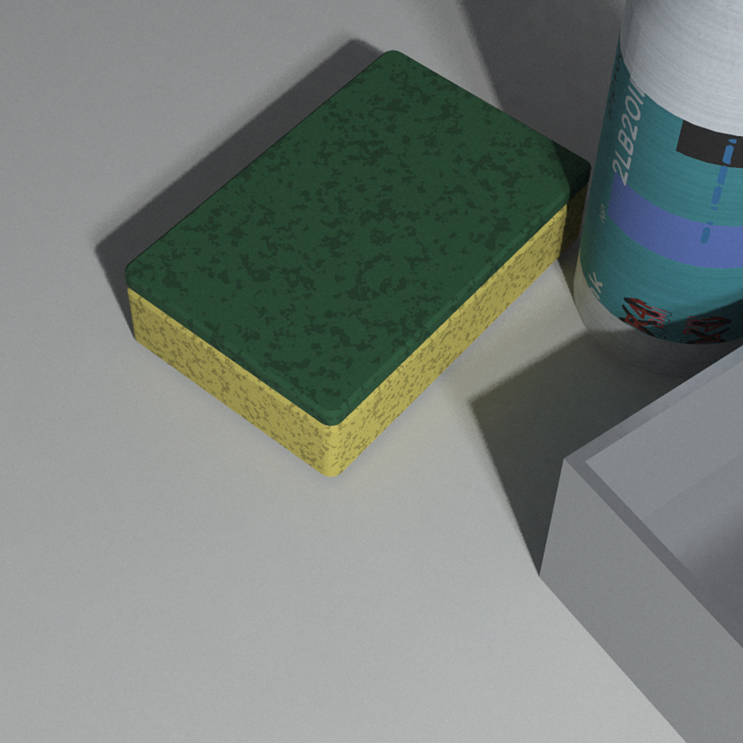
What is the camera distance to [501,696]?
1.252 ft

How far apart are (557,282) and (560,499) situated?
4.00 inches

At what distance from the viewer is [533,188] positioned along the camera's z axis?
436 millimetres

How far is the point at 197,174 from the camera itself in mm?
477

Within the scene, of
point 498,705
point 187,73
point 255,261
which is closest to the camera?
point 498,705

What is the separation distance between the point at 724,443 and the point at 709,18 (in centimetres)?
11.0

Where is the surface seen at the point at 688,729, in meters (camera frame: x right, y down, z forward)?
(0.072, 0.081, 0.372)

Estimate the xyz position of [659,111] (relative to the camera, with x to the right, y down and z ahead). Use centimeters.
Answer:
(6.5, -5.9, 37.0)

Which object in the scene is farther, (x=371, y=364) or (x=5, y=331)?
(x=5, y=331)

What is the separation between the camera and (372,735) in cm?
37.5

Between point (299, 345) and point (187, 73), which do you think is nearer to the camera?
point (299, 345)

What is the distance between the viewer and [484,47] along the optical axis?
0.511 meters

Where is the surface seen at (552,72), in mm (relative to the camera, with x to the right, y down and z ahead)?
(56, -92, 505)

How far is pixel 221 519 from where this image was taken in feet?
1.340

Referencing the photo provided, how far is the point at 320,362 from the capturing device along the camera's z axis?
1.315ft

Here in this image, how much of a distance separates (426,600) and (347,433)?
45 mm

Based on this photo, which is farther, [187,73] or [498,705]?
[187,73]

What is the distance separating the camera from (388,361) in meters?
0.402

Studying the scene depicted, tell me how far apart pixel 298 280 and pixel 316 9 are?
139mm

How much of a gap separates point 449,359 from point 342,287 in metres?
0.037

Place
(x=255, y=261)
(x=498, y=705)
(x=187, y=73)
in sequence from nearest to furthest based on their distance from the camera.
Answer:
(x=498, y=705)
(x=255, y=261)
(x=187, y=73)

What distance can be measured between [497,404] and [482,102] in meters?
0.086

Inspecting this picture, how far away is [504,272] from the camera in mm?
430
